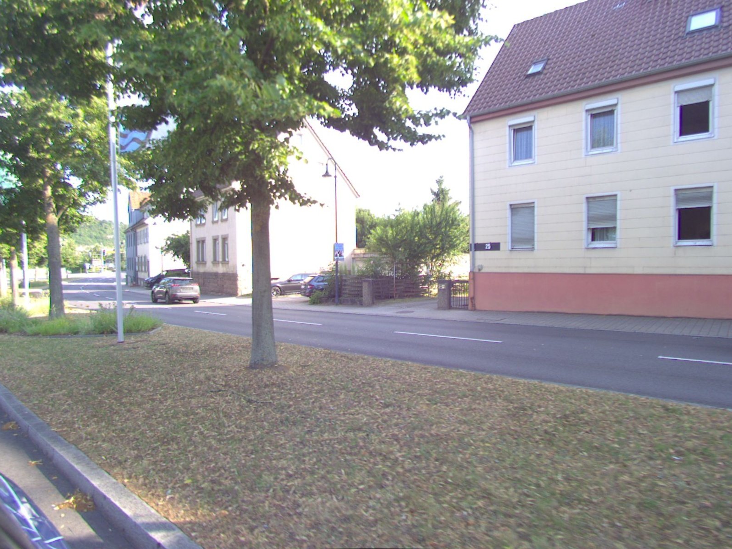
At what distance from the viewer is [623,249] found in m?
13.6

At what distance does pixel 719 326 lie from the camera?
36.7 feet

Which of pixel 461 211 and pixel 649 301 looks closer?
pixel 649 301

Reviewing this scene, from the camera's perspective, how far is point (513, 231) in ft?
52.3

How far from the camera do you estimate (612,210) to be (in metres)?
13.9

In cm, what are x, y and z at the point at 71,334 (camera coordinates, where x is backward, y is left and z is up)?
(-1119, 707, -140)

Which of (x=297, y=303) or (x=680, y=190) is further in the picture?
(x=297, y=303)

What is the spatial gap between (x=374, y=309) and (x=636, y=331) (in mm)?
10532

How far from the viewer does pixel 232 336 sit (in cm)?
1064

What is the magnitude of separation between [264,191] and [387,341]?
5.97 meters

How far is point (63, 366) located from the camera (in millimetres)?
7214

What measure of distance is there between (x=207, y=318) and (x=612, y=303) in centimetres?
1408

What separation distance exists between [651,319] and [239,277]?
2367 centimetres

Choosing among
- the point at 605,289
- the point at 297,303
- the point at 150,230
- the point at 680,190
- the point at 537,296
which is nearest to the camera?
the point at 680,190

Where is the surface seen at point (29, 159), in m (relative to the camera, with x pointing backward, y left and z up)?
(-13.56, 9.78, 3.24)

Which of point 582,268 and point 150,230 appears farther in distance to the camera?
point 150,230

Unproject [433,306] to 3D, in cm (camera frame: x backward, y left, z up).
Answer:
(-1989, -297, -135)

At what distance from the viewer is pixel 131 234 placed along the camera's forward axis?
5749 cm

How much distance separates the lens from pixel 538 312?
1531cm

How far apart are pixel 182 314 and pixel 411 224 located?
11.9 meters

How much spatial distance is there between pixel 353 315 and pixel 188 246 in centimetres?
2842

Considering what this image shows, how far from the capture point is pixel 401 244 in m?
24.4

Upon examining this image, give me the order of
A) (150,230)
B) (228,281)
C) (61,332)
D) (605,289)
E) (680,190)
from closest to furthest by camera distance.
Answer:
1. (61,332)
2. (680,190)
3. (605,289)
4. (228,281)
5. (150,230)
